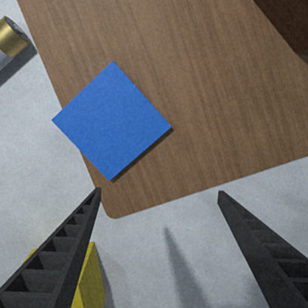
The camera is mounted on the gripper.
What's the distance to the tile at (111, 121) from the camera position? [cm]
Estimated at 23.3 cm.
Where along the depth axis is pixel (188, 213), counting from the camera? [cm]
Around 26.6 cm.
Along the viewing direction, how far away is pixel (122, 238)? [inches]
Maybe 10.7 in.
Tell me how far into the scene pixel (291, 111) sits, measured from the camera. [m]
0.244 m or so.
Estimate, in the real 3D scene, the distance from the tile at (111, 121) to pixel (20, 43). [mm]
I'd say 94 mm.
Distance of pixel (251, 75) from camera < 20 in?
yes
